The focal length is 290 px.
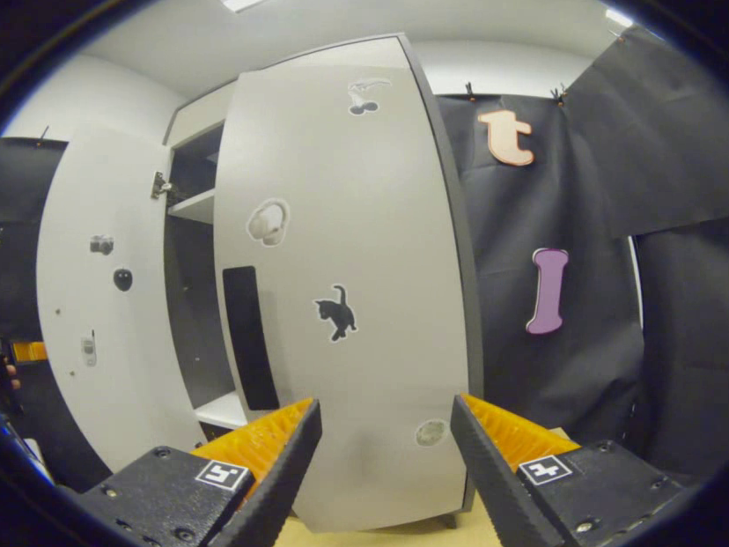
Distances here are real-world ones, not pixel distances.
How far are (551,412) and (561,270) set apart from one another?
24.79 inches

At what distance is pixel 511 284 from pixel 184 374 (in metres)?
0.95

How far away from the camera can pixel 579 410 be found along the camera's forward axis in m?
0.74

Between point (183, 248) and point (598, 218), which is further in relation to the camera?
point (598, 218)

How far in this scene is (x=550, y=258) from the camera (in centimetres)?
81.3

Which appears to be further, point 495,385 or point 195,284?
point 495,385

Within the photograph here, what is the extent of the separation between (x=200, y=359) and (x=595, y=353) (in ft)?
4.01

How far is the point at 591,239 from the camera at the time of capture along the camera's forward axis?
29.82 inches

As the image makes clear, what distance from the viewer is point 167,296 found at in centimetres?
43.8

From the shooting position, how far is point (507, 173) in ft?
2.77

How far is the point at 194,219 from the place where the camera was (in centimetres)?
53.2

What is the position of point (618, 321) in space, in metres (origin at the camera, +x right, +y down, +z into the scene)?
(0.919, 0.178, 0.702)

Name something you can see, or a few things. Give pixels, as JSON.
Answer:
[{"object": "black handle", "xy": [248, 336]}]

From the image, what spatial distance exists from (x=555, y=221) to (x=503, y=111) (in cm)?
55.3

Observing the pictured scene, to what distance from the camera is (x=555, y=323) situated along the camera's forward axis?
0.81 meters

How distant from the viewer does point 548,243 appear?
813mm

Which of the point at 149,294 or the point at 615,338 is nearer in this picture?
the point at 149,294

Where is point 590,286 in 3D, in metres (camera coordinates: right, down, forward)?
(0.792, 0.039, 0.762)
